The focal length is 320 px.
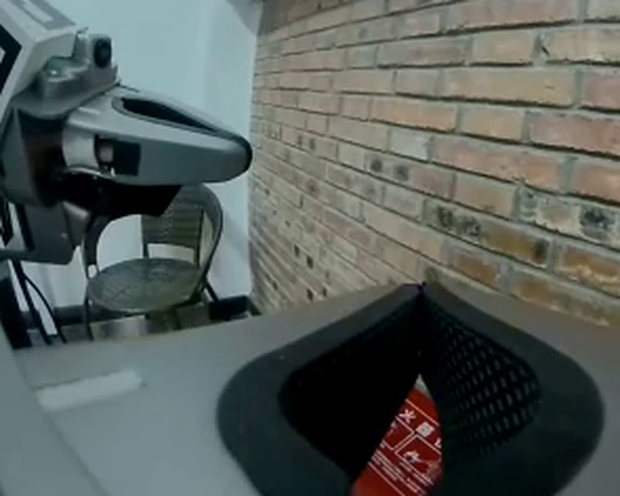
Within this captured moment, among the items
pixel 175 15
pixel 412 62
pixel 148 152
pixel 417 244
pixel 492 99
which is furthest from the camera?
pixel 175 15

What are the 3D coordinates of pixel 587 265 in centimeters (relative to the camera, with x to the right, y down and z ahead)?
(34.9, 5.3, 32.5)

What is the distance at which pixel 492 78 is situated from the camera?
36.5cm

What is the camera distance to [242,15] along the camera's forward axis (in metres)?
1.148

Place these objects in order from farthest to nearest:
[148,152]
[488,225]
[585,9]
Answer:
[488,225], [585,9], [148,152]

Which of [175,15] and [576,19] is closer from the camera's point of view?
[576,19]

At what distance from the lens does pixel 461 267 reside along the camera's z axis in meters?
0.517

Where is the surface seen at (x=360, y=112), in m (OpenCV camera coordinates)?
(0.102, -0.299, 0.668)

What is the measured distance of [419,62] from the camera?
48.4cm

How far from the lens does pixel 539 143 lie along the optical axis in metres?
0.337

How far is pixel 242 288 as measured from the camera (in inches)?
66.27

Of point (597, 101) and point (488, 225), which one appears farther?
point (488, 225)

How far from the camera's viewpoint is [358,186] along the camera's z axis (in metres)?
0.729

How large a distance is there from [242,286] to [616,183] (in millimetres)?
1594

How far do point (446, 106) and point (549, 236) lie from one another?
0.898 ft

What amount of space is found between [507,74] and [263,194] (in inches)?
41.52

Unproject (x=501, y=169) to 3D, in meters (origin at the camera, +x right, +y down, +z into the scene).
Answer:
(0.277, -0.103, 0.401)

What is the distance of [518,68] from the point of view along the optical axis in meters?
0.328

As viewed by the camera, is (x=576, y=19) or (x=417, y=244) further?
(x=417, y=244)

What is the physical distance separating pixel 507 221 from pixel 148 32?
4.659ft

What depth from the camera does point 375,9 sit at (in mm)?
553

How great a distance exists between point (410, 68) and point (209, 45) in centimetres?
103.1

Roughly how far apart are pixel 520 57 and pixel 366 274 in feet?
1.904
